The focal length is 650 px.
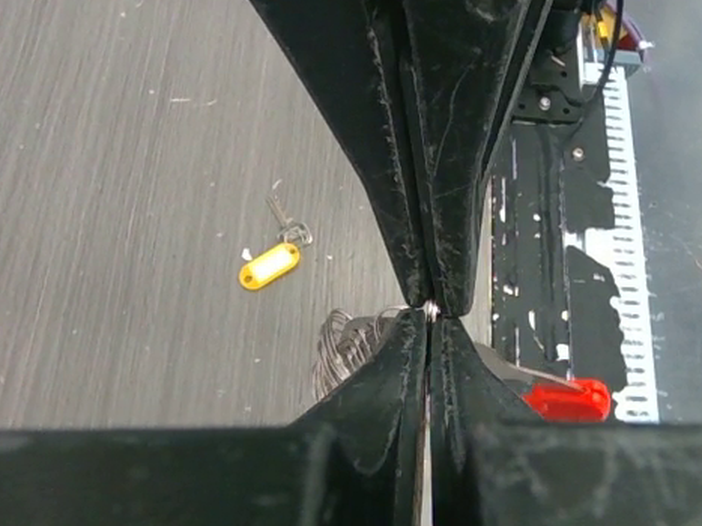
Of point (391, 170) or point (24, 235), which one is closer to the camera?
point (391, 170)

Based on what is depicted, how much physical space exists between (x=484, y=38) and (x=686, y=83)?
0.59 m

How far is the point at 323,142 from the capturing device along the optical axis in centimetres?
55.2

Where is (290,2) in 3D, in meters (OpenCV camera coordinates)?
(-0.008, -0.036, 0.092)

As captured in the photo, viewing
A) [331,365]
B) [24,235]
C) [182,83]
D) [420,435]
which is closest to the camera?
[420,435]

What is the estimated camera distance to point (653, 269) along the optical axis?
1.667 ft

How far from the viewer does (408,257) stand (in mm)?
131

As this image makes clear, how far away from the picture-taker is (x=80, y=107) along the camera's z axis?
562mm

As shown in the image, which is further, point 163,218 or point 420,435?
point 163,218

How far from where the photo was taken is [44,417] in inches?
18.63

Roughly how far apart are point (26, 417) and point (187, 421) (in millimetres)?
107

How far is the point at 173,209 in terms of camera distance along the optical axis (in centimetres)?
52.9

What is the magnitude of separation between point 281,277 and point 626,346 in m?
0.27

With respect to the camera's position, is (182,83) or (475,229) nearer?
(475,229)

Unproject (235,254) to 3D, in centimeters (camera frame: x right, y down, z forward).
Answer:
(-8.7, -0.7, 51.6)

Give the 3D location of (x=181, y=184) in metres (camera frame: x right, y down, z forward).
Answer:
(-0.133, -0.063, 0.538)

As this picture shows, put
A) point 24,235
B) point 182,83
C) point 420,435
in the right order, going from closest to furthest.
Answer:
point 420,435 < point 24,235 < point 182,83

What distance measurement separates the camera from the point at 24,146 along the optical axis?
1.798 ft

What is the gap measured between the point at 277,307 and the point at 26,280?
0.18 metres

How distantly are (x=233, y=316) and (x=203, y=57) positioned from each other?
0.780 feet

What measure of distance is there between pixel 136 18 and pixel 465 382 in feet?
1.93

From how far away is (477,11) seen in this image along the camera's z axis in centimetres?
8.8

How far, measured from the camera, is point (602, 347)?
485 mm
